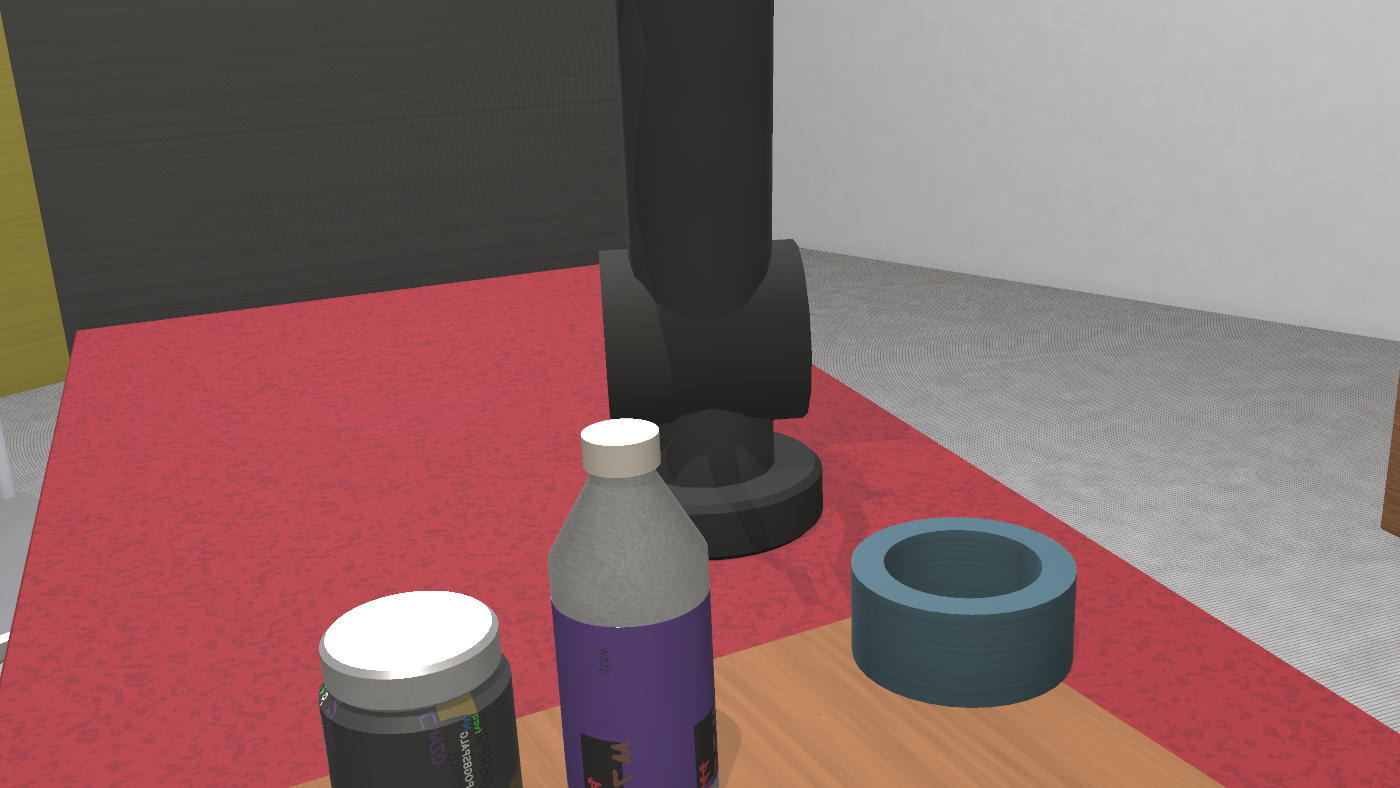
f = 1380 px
**Question:** Order the jar at x=418, y=696 and the bottle at x=632, y=623 by distance to the camera: which is closest?
**Answer:** The jar

**Question:** Is point x=1217, y=416 set back farther from the camera than point x=713, y=315?
**Answer:** Yes

**Question:** which is nearer, point x=462, y=585 or point x=353, y=685
**Answer:** Point x=353, y=685

**Question:** Guess how far point x=1196, y=94 is from the lens.
**Answer:** About 3.824 m

**Question:** Guess how far point x=593, y=334 is from the lens.
**Answer:** About 1.260 m

**Question:** How far is point x=552, y=17 from where the picture was taken?
**Answer:** About 1.429 m

